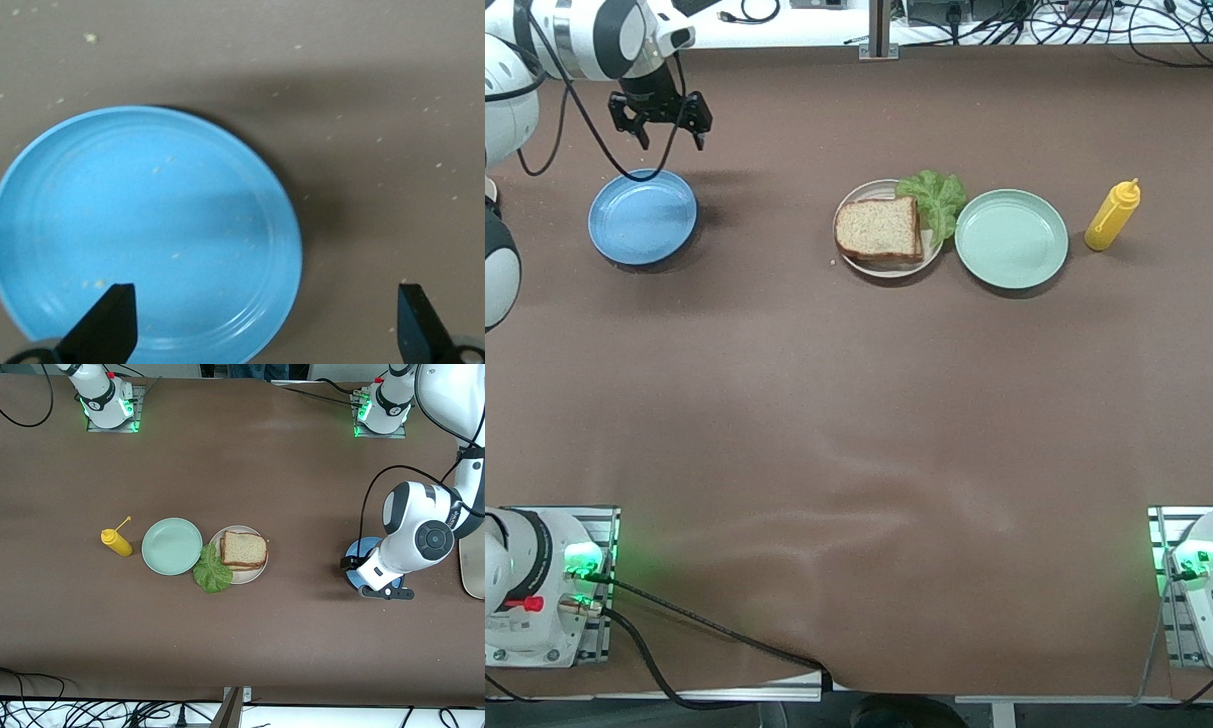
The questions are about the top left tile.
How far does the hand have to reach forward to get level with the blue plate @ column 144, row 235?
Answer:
roughly 13.5 centimetres
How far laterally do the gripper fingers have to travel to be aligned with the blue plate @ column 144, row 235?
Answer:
9.4 centimetres left
